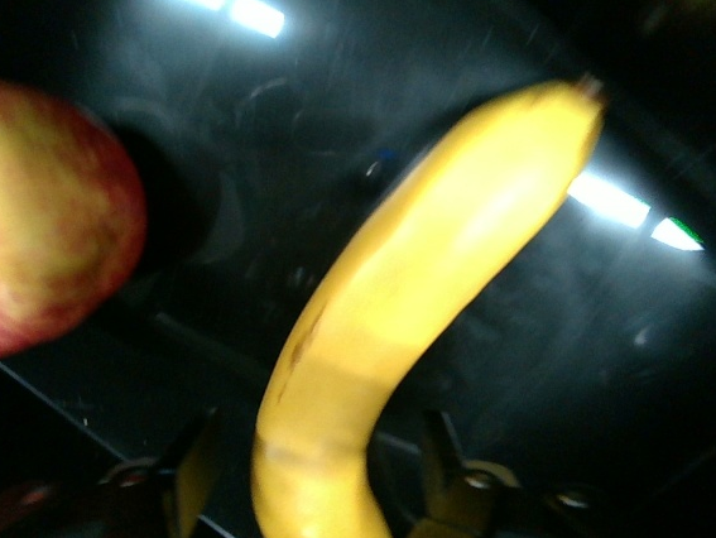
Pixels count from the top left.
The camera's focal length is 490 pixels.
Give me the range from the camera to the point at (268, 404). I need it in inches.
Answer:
5.5 inches
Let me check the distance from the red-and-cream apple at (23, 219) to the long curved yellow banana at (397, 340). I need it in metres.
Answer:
0.095 metres
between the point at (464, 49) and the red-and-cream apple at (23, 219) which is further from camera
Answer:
The point at (464, 49)
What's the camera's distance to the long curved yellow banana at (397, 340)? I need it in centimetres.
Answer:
12.8 centimetres
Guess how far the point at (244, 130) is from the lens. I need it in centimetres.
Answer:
15.8 centimetres
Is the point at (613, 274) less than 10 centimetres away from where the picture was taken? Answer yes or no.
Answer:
No
